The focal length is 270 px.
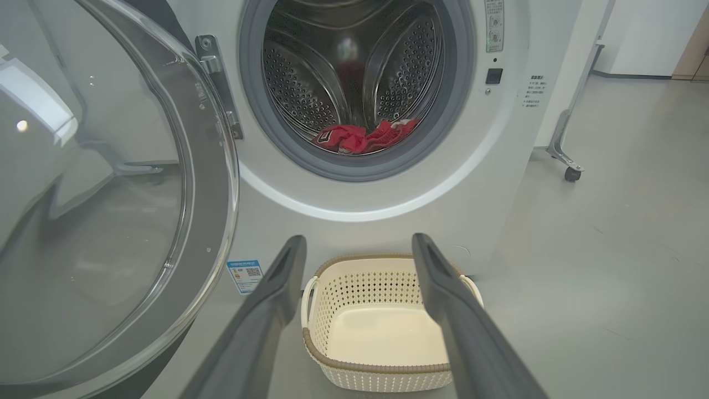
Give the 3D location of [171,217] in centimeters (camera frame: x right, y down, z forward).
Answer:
(-17.9, 2.3, 26.7)

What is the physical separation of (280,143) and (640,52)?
3429 mm

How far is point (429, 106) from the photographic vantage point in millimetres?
431

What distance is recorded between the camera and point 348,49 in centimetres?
62.6

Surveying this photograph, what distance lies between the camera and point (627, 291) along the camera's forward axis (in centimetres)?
57.9

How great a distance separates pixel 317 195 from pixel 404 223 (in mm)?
160

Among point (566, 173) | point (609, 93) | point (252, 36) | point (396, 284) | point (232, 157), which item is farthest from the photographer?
point (609, 93)

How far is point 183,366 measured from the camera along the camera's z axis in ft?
1.54

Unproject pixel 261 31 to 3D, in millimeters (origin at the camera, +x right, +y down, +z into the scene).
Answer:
(-108, -193, 318)

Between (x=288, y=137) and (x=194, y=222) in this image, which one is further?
(x=288, y=137)

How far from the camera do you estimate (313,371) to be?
1.520 ft

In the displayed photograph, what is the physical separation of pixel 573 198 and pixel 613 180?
256 millimetres

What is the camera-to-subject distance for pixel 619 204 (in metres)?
0.85

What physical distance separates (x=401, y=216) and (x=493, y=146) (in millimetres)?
181

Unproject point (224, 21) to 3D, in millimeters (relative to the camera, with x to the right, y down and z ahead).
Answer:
(-148, -200, 309)

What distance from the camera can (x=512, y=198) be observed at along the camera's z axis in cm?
47.2

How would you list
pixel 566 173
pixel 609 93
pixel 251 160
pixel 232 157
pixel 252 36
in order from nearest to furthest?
1. pixel 232 157
2. pixel 252 36
3. pixel 251 160
4. pixel 566 173
5. pixel 609 93

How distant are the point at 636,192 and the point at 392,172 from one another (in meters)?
1.03

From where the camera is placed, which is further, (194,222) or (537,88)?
(537,88)

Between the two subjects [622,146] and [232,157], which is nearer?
[232,157]

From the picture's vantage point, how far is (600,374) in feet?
1.44

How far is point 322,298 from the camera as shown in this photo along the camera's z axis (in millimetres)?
481

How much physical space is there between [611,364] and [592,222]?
1.527 feet
